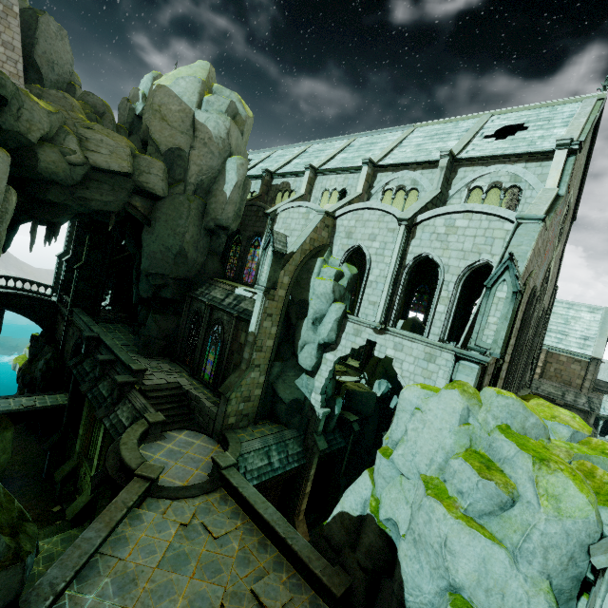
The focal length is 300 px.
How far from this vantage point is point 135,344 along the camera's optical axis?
26.9 m

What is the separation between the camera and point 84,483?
21.1 m

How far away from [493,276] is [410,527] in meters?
8.38

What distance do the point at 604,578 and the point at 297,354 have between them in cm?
1561

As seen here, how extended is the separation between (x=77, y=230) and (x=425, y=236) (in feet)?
124

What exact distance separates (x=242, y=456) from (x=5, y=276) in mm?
37112

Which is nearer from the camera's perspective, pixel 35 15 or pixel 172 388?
pixel 172 388

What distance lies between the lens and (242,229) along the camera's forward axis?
91.7 feet

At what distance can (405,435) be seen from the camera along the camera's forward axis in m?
11.1

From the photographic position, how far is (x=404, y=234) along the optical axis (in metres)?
17.2

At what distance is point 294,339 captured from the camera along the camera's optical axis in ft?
66.3

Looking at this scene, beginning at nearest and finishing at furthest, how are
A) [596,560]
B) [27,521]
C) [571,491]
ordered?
1. [596,560]
2. [571,491]
3. [27,521]

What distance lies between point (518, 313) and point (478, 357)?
18.3 ft

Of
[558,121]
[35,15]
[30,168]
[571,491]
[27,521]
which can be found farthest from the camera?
[35,15]

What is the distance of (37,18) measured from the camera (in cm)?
2306

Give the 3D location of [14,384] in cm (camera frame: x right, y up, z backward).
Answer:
(-3901, -1083, -4100)

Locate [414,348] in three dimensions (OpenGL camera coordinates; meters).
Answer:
(5.98, -2.39, -16.42)

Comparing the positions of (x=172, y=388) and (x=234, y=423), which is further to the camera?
(x=172, y=388)

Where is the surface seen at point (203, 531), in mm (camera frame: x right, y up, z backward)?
(-3959, -8987, -12008)

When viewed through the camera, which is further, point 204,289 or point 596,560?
point 204,289

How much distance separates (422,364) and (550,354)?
29.2 metres

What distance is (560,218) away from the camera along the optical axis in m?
18.1

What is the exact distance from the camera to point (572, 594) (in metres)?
7.19
